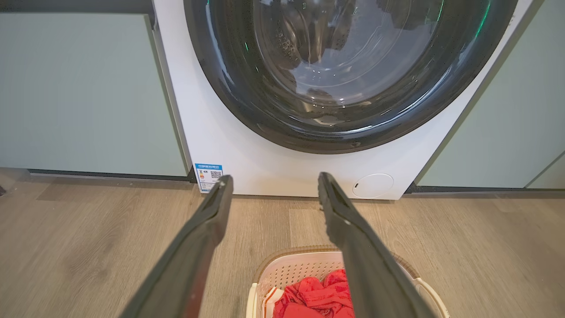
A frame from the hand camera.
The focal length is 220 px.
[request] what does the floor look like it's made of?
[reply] It looks like wood or wood-effect planks.
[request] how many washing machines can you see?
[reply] Just one
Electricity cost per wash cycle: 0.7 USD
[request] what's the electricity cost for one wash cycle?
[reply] 0.7 USD
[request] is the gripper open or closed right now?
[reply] The gripper is open.
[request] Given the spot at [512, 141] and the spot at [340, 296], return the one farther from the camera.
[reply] the spot at [512, 141]
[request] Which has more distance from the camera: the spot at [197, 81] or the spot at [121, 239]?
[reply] The spot at [121, 239] is further.
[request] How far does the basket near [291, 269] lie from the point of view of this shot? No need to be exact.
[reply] Around 415mm.
